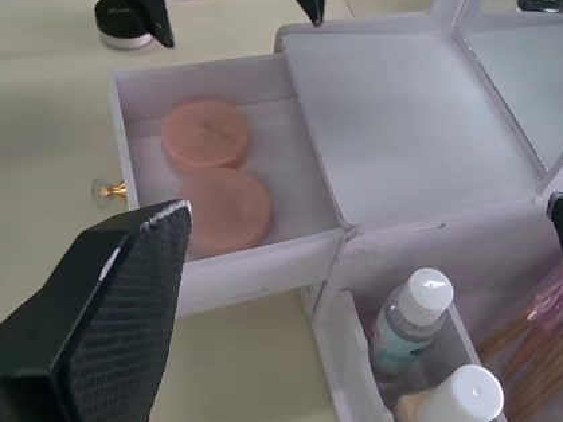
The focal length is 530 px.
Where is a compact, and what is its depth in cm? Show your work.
Position in the image: (124, 31)
Edges: (100, 2), (135, 49)
Size in the image = √((135 − 100)² + (49 − 2)²) = 59 px
Actual size ≈ 5.1 cm
Distance = focal length × actual size / size in the image = 530 × 5.1 / 59 = 45.8 cm
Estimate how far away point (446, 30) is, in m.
0.379
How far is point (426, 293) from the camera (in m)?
0.254
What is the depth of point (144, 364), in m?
0.078
